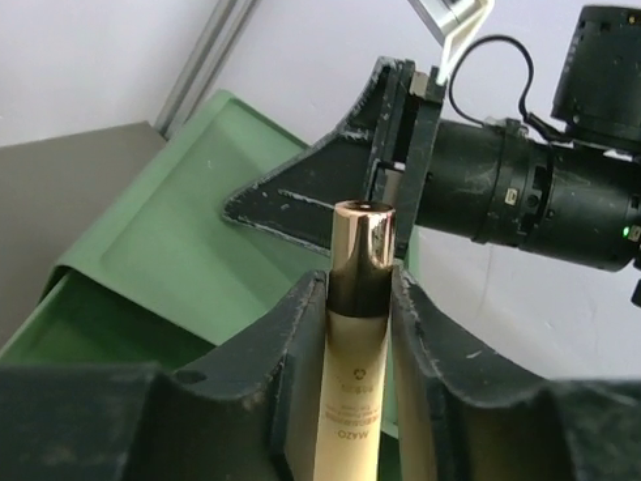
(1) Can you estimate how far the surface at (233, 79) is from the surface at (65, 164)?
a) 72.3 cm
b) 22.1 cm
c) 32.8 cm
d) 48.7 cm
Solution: b) 22.1 cm
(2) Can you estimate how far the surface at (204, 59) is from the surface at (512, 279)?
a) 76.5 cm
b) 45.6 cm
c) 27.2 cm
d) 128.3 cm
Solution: b) 45.6 cm
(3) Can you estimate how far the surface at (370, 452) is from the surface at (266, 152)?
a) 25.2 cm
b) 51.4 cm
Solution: a) 25.2 cm
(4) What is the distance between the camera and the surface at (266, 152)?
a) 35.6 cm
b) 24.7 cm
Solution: a) 35.6 cm
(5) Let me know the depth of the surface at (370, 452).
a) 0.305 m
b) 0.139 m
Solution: b) 0.139 m
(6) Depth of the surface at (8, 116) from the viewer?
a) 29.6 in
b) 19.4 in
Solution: b) 19.4 in
